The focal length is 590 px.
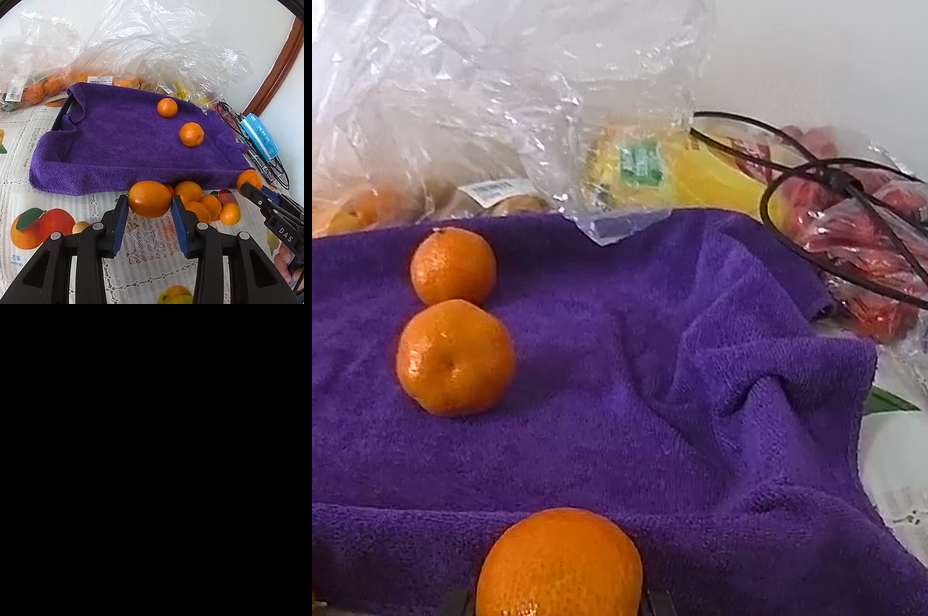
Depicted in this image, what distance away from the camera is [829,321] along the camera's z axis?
27.3 cm

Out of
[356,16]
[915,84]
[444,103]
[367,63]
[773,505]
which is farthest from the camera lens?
[915,84]

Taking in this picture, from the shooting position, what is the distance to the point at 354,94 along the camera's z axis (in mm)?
279

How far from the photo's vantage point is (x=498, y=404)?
8.76 inches

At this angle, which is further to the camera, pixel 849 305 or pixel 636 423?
pixel 849 305

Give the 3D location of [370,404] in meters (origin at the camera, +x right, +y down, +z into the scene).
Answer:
(-0.103, 0.037, 0.227)

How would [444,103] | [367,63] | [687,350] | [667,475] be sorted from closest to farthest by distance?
[667,475]
[687,350]
[367,63]
[444,103]

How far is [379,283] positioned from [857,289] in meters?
0.249

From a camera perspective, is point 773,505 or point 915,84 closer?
point 773,505

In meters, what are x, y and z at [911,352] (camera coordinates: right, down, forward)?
(0.134, 0.014, 0.251)

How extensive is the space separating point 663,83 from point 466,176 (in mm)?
138

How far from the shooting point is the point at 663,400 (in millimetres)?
219

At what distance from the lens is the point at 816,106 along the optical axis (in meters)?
0.416

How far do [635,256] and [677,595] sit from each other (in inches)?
7.77

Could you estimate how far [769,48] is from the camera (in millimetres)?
395

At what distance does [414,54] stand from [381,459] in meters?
0.191

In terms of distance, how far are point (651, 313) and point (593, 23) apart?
0.453ft

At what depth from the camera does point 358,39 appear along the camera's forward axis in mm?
253

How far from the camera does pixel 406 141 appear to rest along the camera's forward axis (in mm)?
313

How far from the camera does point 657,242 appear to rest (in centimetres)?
30.1

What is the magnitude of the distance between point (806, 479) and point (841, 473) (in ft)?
0.147

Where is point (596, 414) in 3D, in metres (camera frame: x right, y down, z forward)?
(-0.008, 0.039, 0.215)

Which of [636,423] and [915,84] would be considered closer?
[636,423]
